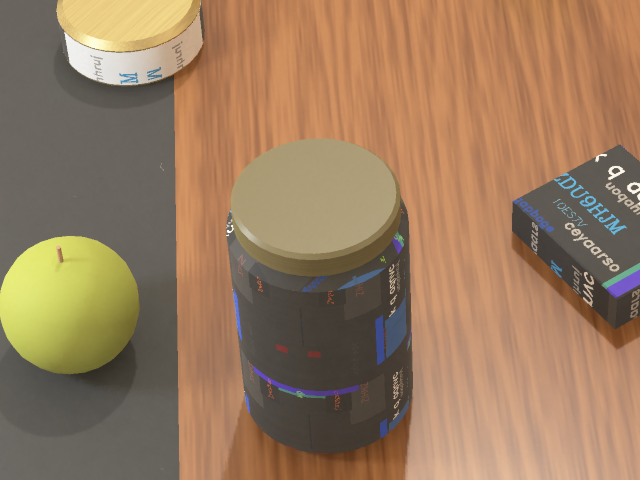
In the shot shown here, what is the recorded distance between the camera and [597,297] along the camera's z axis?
1.139m

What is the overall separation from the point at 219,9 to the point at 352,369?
1.180 feet

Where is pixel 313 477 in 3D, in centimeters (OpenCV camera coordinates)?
(-0.3, 11.7, 108.2)

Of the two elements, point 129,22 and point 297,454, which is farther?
point 129,22

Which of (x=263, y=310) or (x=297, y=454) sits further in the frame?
(x=297, y=454)

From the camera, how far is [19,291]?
1099 millimetres

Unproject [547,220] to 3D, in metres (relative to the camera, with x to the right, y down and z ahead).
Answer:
(0.120, -0.010, 1.161)

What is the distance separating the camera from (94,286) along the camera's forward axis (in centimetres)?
109.6

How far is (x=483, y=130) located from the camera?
49.06 inches

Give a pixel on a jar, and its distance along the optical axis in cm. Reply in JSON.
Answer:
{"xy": [322, 294], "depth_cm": 99.9}

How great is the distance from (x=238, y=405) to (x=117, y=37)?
26.0cm

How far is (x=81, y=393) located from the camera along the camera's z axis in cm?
112.7

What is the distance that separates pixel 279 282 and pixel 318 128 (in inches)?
10.48

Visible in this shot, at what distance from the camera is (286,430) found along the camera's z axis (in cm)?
107.9

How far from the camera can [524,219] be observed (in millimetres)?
1171

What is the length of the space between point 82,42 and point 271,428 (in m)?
0.297

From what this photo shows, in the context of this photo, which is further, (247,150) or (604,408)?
(247,150)

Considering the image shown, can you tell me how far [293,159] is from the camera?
3.379 ft
